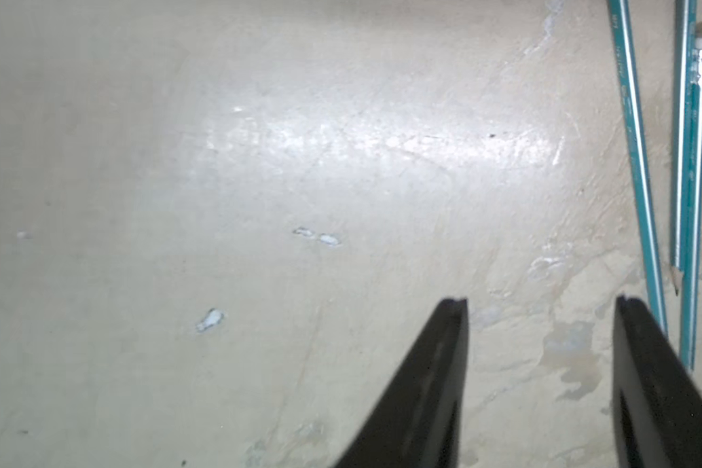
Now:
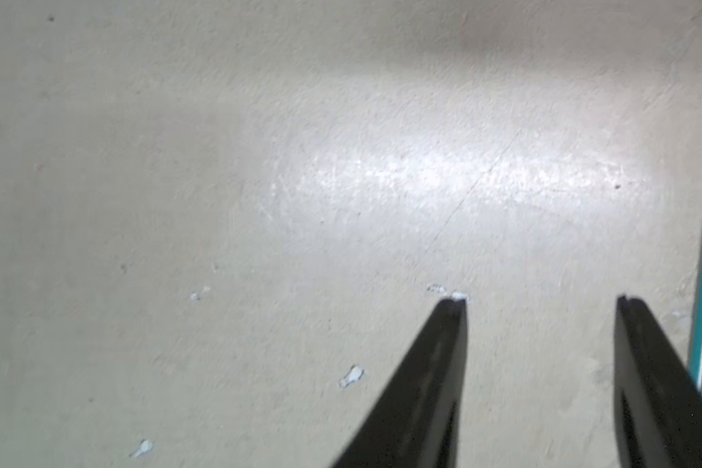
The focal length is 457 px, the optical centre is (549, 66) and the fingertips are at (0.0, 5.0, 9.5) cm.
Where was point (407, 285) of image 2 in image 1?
[271, 228]
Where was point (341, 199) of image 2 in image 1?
[196, 135]
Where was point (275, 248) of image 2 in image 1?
[118, 185]
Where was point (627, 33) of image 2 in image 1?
out of view
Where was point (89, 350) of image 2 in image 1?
out of view
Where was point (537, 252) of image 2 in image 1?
[409, 197]
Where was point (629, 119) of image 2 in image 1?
[505, 69]
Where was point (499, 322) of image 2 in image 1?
[370, 266]
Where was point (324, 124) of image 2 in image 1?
[174, 55]
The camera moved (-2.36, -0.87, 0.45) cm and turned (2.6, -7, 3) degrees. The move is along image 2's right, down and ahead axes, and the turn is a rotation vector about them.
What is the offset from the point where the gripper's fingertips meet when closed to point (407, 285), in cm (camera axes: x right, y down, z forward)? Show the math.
Same point in image 1: (271, 228)
Lens distortion: small
Without the rotation = (271, 228) rotated by (-2.6, 7, -3) degrees = (347, 253)
Parallax in x = 347 − 407 = -60 px
Pixels from centre = 347 − 549 = -202 px
Depth = (focal length × move right − pixels from centre × move ahead) / parallax = (457 × (-2.36) − (-202) × 0.45) / (-60) = (-1078.52 − (-90.9)) / (-60) = -987.62 / (-60) = 16.5 cm
Right of the camera ≈ -5.1 cm
Down from the camera ≈ 7.4 cm
From the fingertips = (right, down, depth) − fingertips = (-5.1, 7.4, 16.5) − (0.0, 5.0, 9.5) = (-5.1, 2.4, 7.0) cm
Between the fingers? no
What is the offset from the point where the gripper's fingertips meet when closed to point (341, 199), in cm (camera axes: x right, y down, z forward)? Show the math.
Same point in image 1: (196, 135)
Lens distortion: small
Without the rotation = (196, 135) rotated by (-2.6, 7, -3) degrees = (280, 166)
Parallax in x = 280 − 341 = -61 px
Pixels from centre = 280 − 549 = -269 px
Depth = (focal length × move right − pixels from centre × move ahead) / parallax = (457 × (-2.36) − (-269) × 0.45) / (-61) = (-1078.52 − (-121.05)) / (-61) = -957.47 / (-61) = 15.7 cm
Right of the camera ≈ -7.1 cm
Down from the camera ≈ 4.3 cm
From the fingertips = (right, down, depth) − fingertips = (-7.1, 4.3, 15.7) − (0.0, 5.0, 9.5) = (-7.1, -0.7, 6.2) cm
Between the fingers? no
